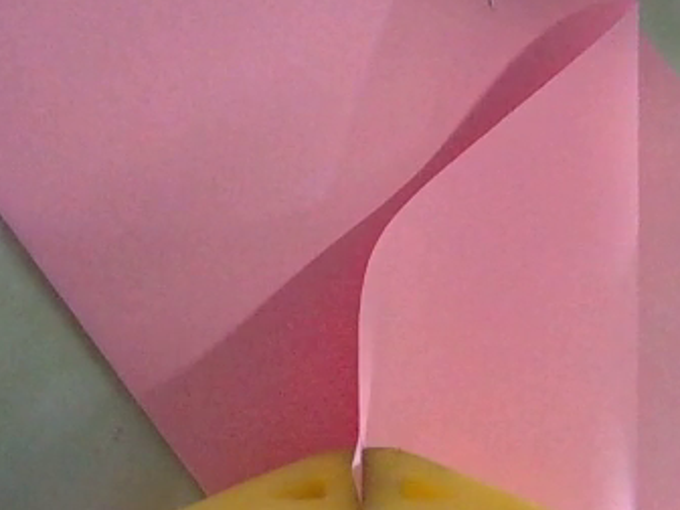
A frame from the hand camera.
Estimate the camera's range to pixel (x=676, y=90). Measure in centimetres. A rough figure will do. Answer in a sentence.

Pixel (x=676, y=90) sits 14 centimetres from the camera.

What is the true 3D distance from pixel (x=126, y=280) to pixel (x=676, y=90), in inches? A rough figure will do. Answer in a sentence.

The direct distance between pixel (x=126, y=280) and pixel (x=676, y=90) works out to 4 inches.

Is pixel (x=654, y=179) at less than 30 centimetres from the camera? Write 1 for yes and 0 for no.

1

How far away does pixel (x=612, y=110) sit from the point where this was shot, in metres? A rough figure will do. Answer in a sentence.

In this image, the depth of pixel (x=612, y=110) is roughly 0.13 metres.

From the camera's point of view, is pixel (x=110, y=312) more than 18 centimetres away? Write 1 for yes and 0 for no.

0

